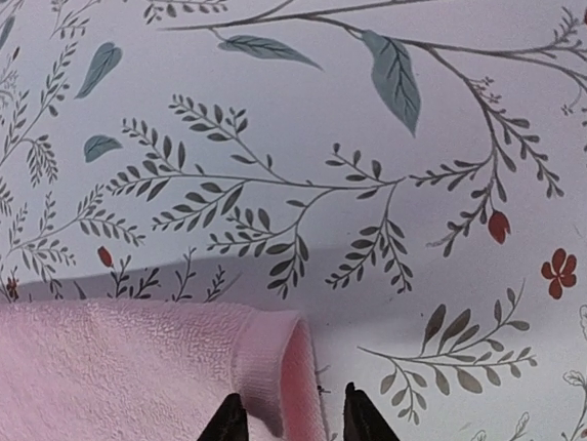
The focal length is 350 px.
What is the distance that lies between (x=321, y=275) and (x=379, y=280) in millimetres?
20

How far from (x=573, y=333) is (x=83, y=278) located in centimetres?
20.7

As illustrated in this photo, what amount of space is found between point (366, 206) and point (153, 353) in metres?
0.09

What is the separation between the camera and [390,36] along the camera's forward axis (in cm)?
10.9

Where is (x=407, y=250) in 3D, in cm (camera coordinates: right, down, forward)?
(3.7, 1.0, 11.1)

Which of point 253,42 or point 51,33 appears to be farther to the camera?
point 51,33

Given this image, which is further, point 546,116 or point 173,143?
point 173,143

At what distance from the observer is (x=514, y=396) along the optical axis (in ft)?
0.34

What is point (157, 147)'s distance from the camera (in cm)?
12.9

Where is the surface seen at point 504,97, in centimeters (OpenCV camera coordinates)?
(7.3, -4.3, 10.1)

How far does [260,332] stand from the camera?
0.10m

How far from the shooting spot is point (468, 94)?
104mm

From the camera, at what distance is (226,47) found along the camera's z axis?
122 millimetres

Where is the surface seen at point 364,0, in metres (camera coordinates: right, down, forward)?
(0.026, -0.082, 0.110)

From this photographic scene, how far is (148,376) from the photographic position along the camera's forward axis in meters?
0.12

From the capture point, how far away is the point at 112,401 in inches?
5.01

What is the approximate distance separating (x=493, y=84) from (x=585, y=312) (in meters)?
0.09

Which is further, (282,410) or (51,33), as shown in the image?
(51,33)

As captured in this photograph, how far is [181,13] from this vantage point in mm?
126

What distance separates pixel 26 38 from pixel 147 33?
104mm

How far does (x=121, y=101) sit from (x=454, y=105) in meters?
0.13
